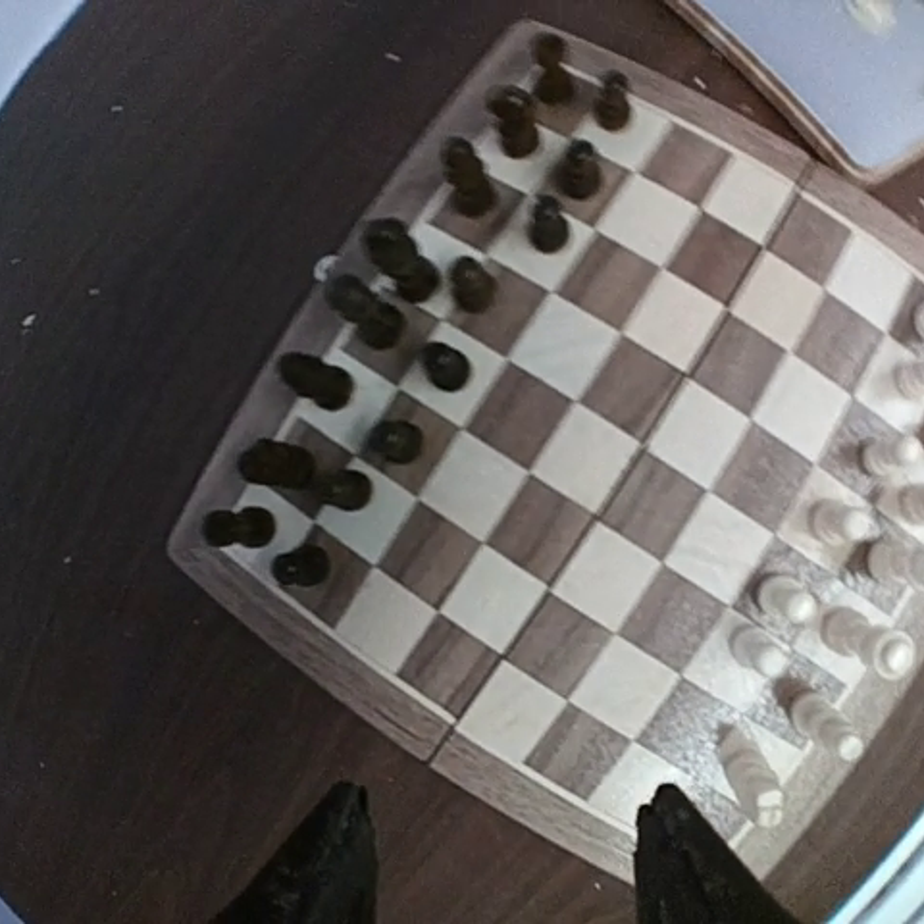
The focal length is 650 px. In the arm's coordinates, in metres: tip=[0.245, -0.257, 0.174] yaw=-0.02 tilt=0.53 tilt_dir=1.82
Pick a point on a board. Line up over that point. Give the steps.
Board: at (526, 615)
Where the gripper would land: (561, 658)
Offset right in the image ≈ -0.012 m
Offset up in the image ≈ 0.016 m
Image right, in the arm's axes = (cos(yaw), sin(yaw)) = (cos(-0.02), sin(-0.02)) = (1.000, -0.020)
Image up, in the arm's axes = (-sin(yaw), cos(yaw)) = (0.020, 1.000)
Move = offset right × image right + offset up × image up = -0.012 × (1.000, -0.020) + 0.016 × (0.020, 1.000) = (-0.012, 0.016) m
New position = tip + move = (0.245, -0.257) + (-0.012, 0.016) = (0.233, -0.241) m
Distance to move = √((-0.012)² + 0.016²) = 0.02000 m
Lined up before the move (within 0.02 m)? 0.02000 ≥ 0.02, so no
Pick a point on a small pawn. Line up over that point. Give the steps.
Small pawn: at (817, 720)
Where the gripper would land: (561, 658)
Offset right in the image ≈ 0.091 m
Offset up in the image ≈ -0.020 m
Image right, in the arm's axes = (cos(yaw), sin(yaw)) = (cos(-0.02), sin(-0.02)) = (1.000, -0.020)
Image up, in the arm's axes = (-sin(yaw), cos(yaw)) = (0.020, 1.000)
Move = offset right × image right + offset up × image up = 0.091 × (1.000, -0.020) + (-0.020) × (0.020, 1.000) = (0.091, -0.022) m
New position = tip + move = (0.245, -0.257) + (0.091, -0.022) = (0.336, -0.279) m
Distance to move = √(0.091² + (-0.022)²) = 0.094 m
Lined up before the move (within 0.02 m)? 0.094 ≥ 0.02, so no
